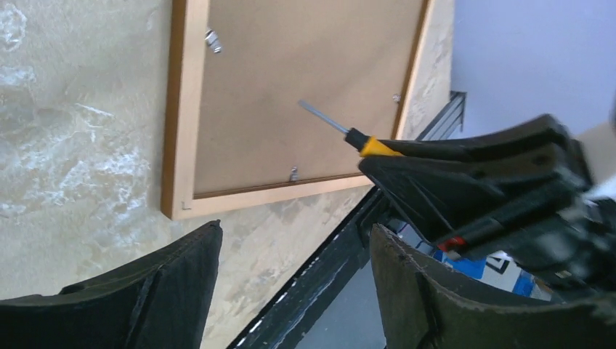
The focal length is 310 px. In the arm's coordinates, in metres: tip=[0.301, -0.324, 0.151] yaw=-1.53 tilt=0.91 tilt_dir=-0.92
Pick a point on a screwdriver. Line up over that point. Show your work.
Screwdriver: at (365, 143)
Spot straight below the gripper: (183, 170)
Offset right in the image ≈ 0.100 m
Offset up in the image ≈ 0.017 m
Image right, in the arm's axes = (cos(yaw), sin(yaw)) = (cos(-1.53), sin(-1.53)) = (0.041, -0.999)
Image up, in the arm's axes = (-sin(yaw), cos(yaw)) = (0.999, 0.041)
Move = offset right · image right + offset up · image up = 0.100 · (0.041, -0.999) + 0.017 · (0.999, 0.041) = (0.021, -0.099) m
Goal = tip + move = (0.301, -0.324) + (0.021, -0.099) = (0.322, -0.423) m
Distance to move = √(0.021² + (-0.099)²) = 0.101 m
Lined up to begin with (within 0.02 m)? 0.101 ≥ 0.02, so no
